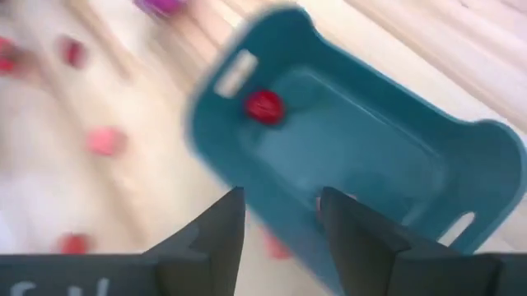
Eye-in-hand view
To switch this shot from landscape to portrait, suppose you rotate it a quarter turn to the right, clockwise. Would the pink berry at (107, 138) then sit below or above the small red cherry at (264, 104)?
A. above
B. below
A

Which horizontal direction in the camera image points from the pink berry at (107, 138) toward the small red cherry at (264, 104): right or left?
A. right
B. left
A

